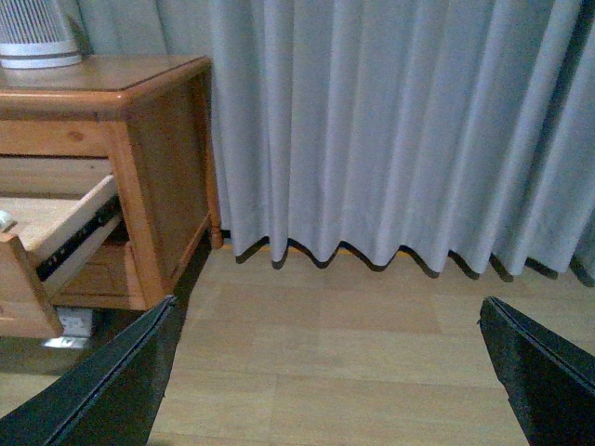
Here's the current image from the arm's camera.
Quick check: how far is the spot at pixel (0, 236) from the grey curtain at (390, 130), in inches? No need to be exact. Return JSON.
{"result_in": 27}
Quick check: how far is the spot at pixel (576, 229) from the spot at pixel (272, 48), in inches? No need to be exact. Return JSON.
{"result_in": 30}
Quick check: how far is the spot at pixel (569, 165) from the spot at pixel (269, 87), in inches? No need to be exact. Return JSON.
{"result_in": 26}
